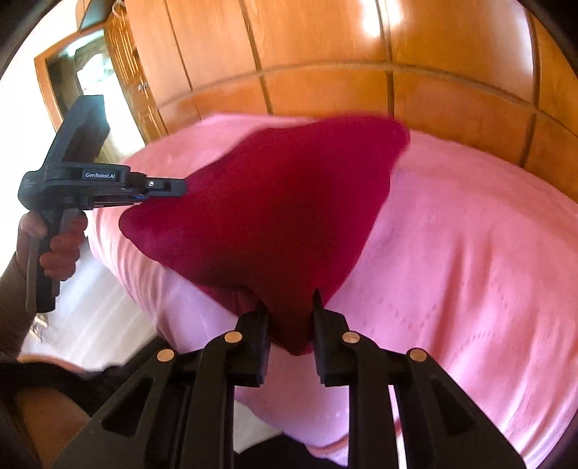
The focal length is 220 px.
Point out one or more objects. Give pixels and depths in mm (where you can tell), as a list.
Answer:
- pink blanket [469,252]: 155 mm
- dark red garment [274,213]
- sleeve [14,288]
- wooden panelled wall [325,54]: 362 mm

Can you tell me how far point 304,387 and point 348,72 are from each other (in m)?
0.540

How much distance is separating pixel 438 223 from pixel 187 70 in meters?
0.881

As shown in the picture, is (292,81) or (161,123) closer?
(292,81)

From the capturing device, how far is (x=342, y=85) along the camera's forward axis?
40.3 cm

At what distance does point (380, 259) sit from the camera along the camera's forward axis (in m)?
0.180

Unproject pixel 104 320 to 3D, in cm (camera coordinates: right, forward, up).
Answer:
(-98.2, 82.5, -42.9)

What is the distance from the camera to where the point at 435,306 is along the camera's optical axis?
13.8 cm

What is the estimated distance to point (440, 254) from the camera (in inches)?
6.52

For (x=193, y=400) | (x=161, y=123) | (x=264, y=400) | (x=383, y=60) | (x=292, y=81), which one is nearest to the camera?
(x=193, y=400)

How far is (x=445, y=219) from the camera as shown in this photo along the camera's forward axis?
19.1 centimetres

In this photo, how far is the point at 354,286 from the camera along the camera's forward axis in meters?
0.168

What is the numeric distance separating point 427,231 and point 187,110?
919 mm

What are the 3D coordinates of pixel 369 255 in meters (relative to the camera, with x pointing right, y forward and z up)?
(0.070, 0.186, -0.013)

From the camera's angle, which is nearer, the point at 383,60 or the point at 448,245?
the point at 448,245

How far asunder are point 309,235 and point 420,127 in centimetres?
42.0

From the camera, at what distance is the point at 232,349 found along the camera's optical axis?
71mm

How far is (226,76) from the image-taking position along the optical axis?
0.529 m
